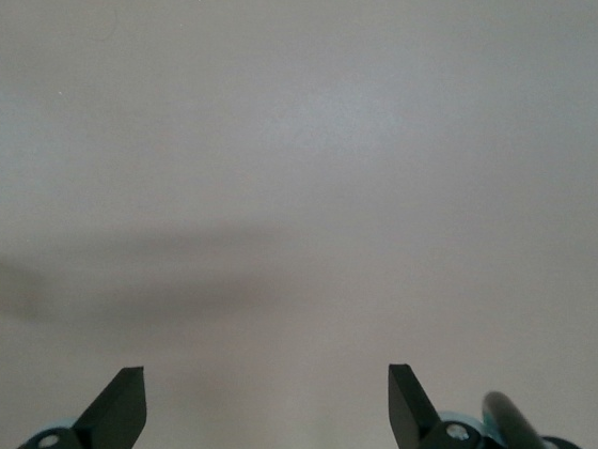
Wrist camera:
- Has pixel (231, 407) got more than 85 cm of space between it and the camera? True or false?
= false
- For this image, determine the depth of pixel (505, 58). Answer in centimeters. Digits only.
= 59.9
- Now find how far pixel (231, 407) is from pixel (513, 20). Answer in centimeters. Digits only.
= 72.7
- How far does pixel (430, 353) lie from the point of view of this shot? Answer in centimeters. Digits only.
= 66.6
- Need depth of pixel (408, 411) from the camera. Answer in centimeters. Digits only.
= 12.2
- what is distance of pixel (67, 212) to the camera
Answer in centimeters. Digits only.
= 60.8
